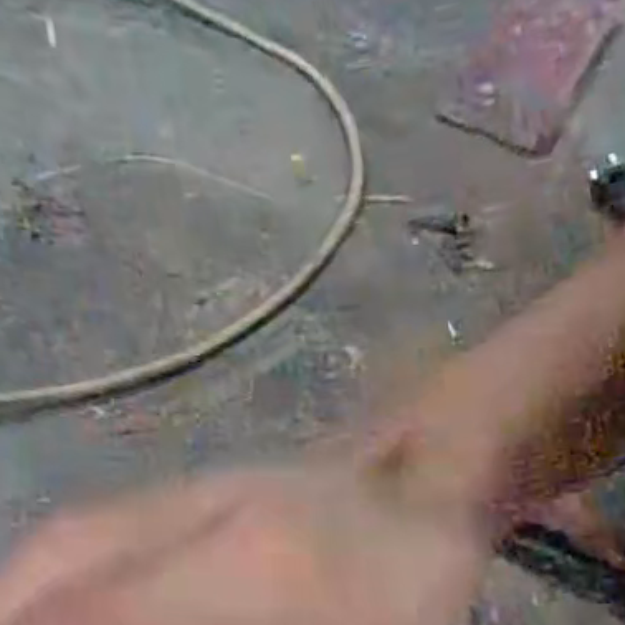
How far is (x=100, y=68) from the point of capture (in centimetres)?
86.0

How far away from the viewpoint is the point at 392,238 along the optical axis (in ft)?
2.36

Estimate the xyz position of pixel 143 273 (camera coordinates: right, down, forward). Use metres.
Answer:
(-0.117, -0.027, 0.659)

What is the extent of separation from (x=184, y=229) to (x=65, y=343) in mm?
132

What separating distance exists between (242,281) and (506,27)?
439 mm

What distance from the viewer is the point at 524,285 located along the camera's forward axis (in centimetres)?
69.2

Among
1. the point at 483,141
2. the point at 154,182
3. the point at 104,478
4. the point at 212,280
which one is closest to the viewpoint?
the point at 104,478

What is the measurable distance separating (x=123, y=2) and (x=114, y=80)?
9.6 centimetres

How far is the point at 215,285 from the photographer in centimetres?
66.0

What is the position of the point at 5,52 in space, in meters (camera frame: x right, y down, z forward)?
(-0.269, -0.227, 0.838)

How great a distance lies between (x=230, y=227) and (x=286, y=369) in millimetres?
144

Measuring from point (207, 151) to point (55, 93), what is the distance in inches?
5.66

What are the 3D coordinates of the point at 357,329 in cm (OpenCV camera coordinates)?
(3.0, 1.2, 64.9)

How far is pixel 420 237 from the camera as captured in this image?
725 mm

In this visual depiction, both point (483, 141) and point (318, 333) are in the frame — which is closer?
point (318, 333)

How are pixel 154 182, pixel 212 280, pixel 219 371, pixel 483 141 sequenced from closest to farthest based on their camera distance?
pixel 219 371, pixel 212 280, pixel 154 182, pixel 483 141

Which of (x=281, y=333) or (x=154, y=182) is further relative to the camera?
(x=154, y=182)

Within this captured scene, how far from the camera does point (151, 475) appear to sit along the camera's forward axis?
544mm

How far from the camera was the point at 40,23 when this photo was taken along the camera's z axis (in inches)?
33.56

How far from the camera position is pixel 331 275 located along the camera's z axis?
68.0 cm

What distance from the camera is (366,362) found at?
625 millimetres

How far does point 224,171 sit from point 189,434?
0.29m

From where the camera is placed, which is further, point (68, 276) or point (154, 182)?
point (154, 182)
